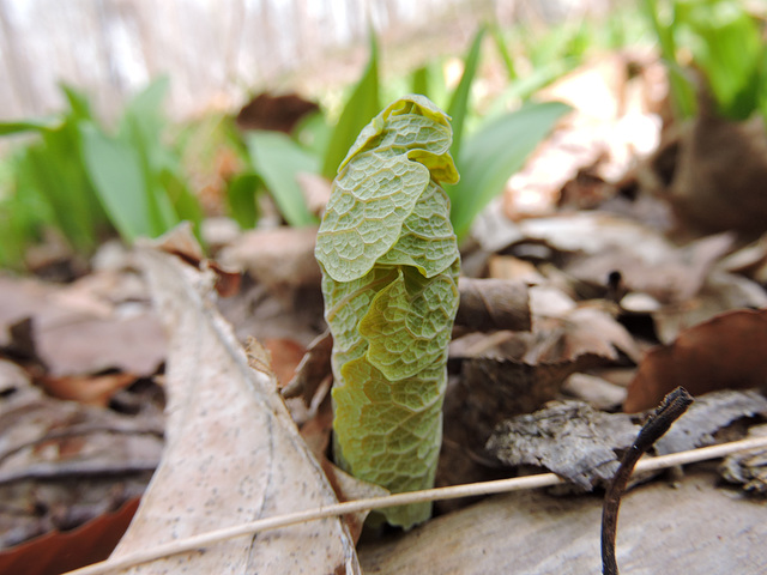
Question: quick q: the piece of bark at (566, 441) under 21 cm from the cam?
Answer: yes

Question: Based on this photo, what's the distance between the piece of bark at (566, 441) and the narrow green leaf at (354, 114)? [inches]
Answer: Straight-line distance, the piece of bark at (566, 441) to the narrow green leaf at (354, 114): 5.1 in.

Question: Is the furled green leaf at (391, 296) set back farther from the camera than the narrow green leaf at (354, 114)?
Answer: no

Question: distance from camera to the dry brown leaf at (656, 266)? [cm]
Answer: In this image, the depth of the dry brown leaf at (656, 266) is roughly 20.1 cm.

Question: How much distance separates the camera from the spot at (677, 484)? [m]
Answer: From the viewpoint of this photo, the spot at (677, 484) is 0.114 m away.

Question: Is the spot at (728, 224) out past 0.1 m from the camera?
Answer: yes

